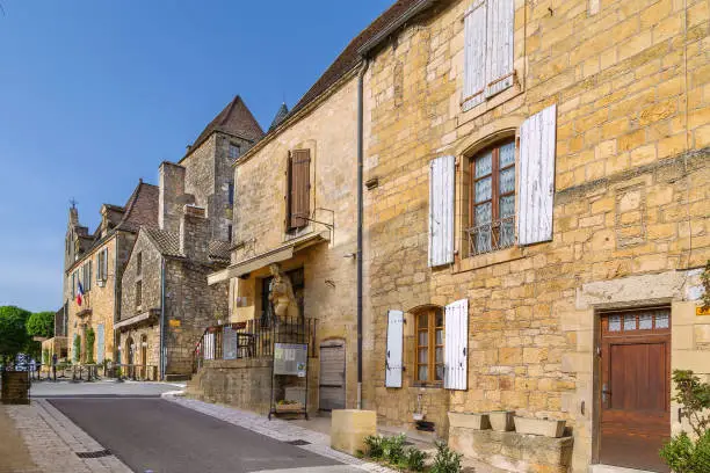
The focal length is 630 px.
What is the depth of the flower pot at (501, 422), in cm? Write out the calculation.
Opposite edges: (489, 421), (513, 421)
Actual size: about 28.6 cm
Size in pixels = 513 - 489 = 24 px
Depth = focal length * actual size / size in pixels = 630 * 28.6 / 24 = 750.8 cm
